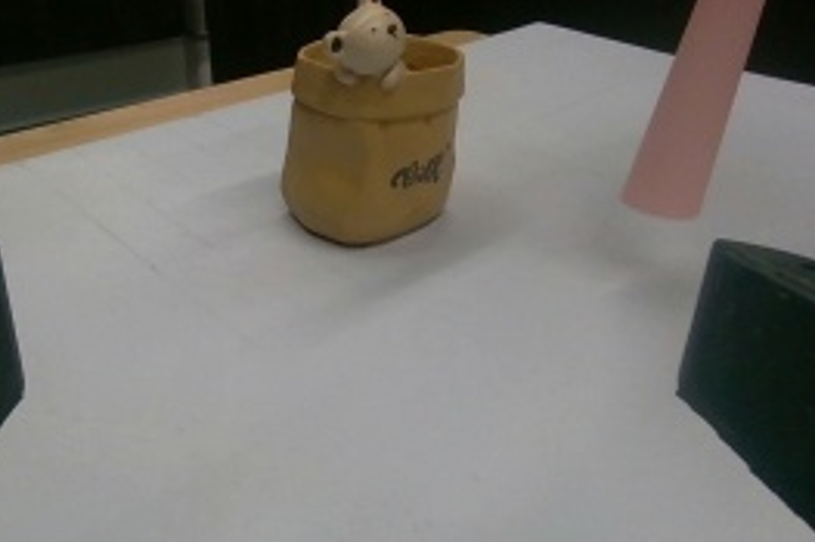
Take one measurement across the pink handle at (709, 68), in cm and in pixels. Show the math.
Physical span ≈ 2.5 cm
Edge pixels: (675, 57), (739, 79)
Span in pixels = √((739 − 675)² + (79 − 57)²) = 68 px
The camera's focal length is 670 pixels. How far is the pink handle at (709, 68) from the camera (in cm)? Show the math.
Distance from the camera = focal length × physical span / span in pixels = 670 × 2.5 / 68 = 24.6 cm
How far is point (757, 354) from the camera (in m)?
0.078
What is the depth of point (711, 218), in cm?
34.5
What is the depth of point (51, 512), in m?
0.186
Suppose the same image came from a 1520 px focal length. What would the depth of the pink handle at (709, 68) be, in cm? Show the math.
Distance from the camera = focal length × physical span / span in pixels = 1520 × 2.5 / 68 = 55.9 cm
